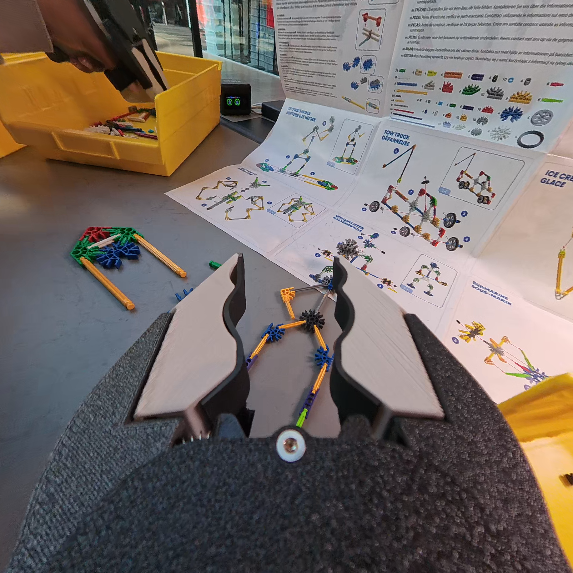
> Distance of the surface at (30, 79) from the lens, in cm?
35.2
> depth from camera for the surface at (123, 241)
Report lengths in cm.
27.0
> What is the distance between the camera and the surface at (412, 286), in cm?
27.4
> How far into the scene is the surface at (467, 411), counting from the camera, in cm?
6.2
